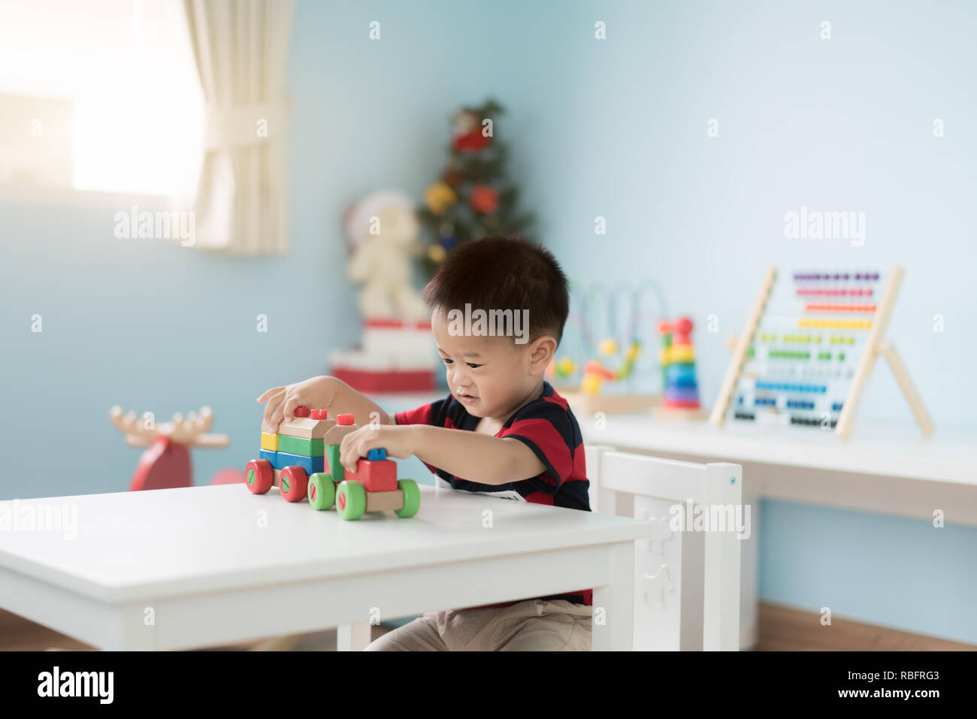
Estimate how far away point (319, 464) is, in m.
1.149
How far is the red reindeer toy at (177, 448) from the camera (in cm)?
222.3
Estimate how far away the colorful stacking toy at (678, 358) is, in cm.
266.0
